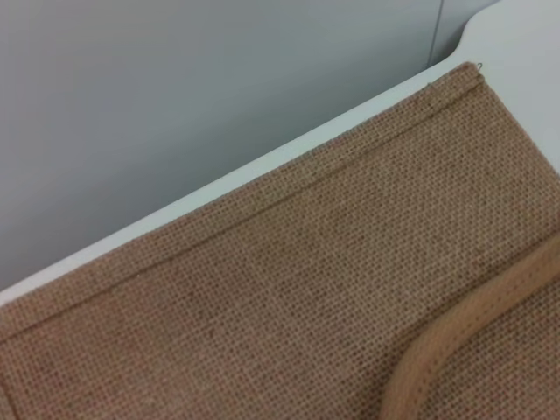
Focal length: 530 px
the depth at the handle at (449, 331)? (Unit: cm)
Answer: 20.3 cm or so.
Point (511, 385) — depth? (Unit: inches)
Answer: It's roughly 7.9 in from the lens.
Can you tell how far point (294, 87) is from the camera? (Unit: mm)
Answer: It's roughly 317 mm from the lens.
